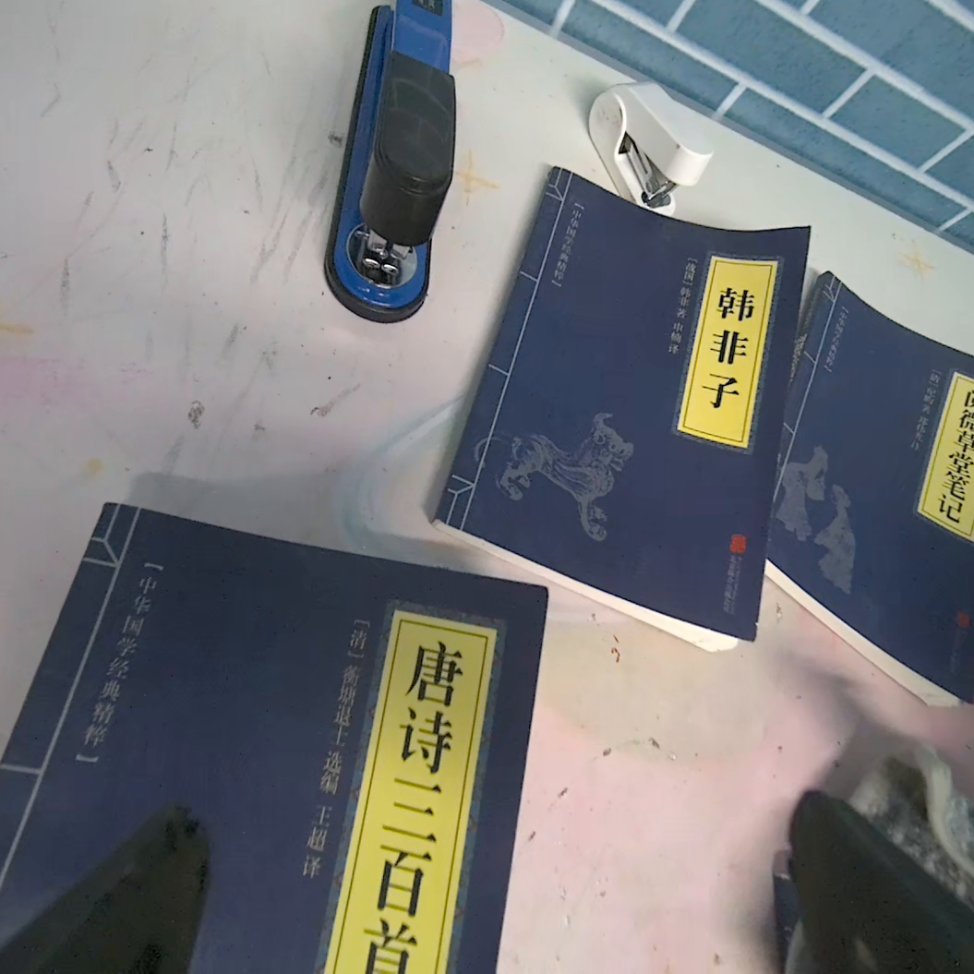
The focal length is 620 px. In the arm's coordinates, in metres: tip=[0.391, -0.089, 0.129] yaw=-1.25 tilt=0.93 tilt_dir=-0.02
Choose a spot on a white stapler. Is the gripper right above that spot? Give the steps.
White stapler: at (649, 137)
Going straight down, the gripper lands at: (373, 776)
Error right in the picture ≈ 0.115 m
Error up in the picture ≈ 0.257 m
Picture right, in the arm's axes = (cos(yaw), sin(yaw)) = (cos(-1.25), sin(-1.25)) = (0.315, -0.949)
Picture up, in the arm's axes = (-sin(yaw), cos(yaw)) = (0.949, 0.315)
Move = error right × picture right + error up × picture up = 0.115 × (0.315, -0.949) + 0.257 × (0.949, 0.315) = (0.280, -0.028) m
Goal = tip + move = (0.391, -0.089) + (0.280, -0.028) = (0.671, -0.117) m
Distance to move = √(0.280² + (-0.028)²) = 0.281 m
Lined up (within 0.02 m)? 0.281 ≥ 0.02, so no
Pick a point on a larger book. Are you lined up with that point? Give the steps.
Larger book: at (255, 791)
Going straight down, the gripper lands at: (373, 776)
Error right in the picture ≈ -0.028 m
Error up in the picture ≈ -0.003 m
Picture right, in the arm's axes = (cos(yaw), sin(yaw)) = (cos(-1.25), sin(-1.25)) = (0.315, -0.949)
Picture up, in the arm's axes = (-sin(yaw), cos(yaw)) = (0.949, 0.315)
Move = error right × picture right + error up × picture up = -0.028 × (0.315, -0.949) + (-0.003) × (0.949, 0.315) = (-0.012, 0.026) m
Goal = tip + move = (0.391, -0.089) + (-0.012, 0.026) = (0.379, -0.063) m
Distance to move = √((-0.012)² + 0.026²) = 0.029 m
Lined up (within 0.02 m)? 0.029 ≥ 0.02, so no
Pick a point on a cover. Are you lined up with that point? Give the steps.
Cover: at (907, 417)
Going straight down, the gripper lands at: (373, 776)
Error right in the picture ≈ 0.277 m
Error up in the picture ≈ 0.151 m
Picture right, in the arm's axes = (cos(yaw), sin(yaw)) = (cos(-1.25), sin(-1.25)) = (0.315, -0.949)
Picture up, in the arm's axes = (-sin(yaw), cos(yaw)) = (0.949, 0.315)
Move = error right × picture right + error up × picture up = 0.277 × (0.315, -0.949) + 0.151 × (0.949, 0.315) = (0.231, -0.215) m
Goal = tip + move = (0.391, -0.089) + (0.231, -0.215) = (0.622, -0.304) m
Distance to move = √(0.231² + (-0.215)²) = 0.316 m
Lined up (within 0.02 m)? 0.316 ≥ 0.02, so no
